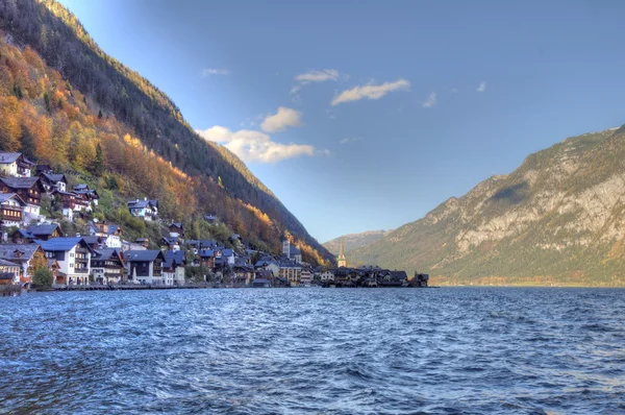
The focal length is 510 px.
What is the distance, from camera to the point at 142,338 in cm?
3544

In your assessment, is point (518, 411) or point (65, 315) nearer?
point (518, 411)

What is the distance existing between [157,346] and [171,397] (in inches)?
532

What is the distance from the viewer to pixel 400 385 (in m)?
22.3

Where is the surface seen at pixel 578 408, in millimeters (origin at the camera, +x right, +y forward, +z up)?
(9692, 18594, -7302)

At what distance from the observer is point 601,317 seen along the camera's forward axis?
6112 cm

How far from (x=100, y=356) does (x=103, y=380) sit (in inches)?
252

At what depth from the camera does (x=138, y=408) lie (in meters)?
17.5

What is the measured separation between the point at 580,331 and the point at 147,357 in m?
36.6

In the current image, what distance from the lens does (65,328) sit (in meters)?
38.9

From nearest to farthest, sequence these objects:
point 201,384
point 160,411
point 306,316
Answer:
point 160,411, point 201,384, point 306,316

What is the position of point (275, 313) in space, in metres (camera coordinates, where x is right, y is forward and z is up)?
(-4.57, 63.12, -13.07)

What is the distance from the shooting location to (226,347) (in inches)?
1255

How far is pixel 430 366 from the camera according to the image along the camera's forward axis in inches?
1059

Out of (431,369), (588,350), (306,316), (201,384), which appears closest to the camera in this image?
(201,384)

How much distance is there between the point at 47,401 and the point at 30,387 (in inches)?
102

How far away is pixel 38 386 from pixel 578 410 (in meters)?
20.3

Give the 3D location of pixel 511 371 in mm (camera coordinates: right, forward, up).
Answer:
(9938, 25438, -8174)

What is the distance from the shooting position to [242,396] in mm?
19438

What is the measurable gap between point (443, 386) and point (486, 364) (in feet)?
21.5

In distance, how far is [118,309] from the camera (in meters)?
62.1

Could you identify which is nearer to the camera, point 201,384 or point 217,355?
point 201,384

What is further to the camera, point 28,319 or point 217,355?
point 28,319
